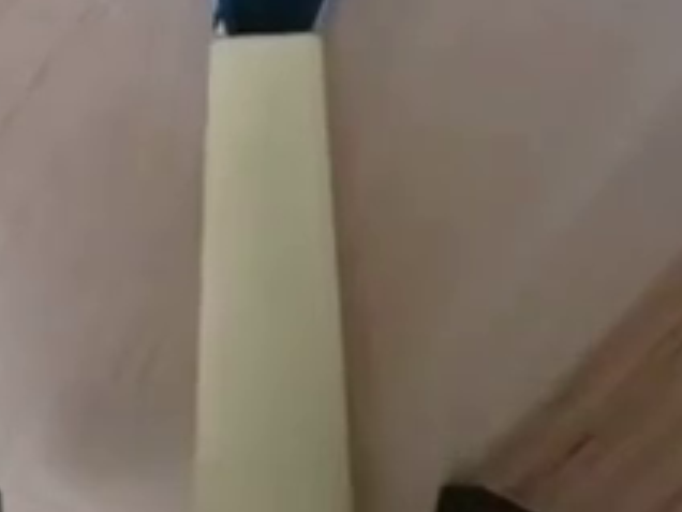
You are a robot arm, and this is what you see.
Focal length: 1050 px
(1) If I'm looking through this camera, how far away is the spot at (445, 210), in centimeters? Just the number.
Solution: 10.1
(2) Please report the distance between the lens and the spot at (500, 233). Use centimeters. Just the number.
Solution: 10.1
(3) How far is the spot at (468, 101) from me, looking through this camera, in centimeters? Just the number.
Solution: 9.8
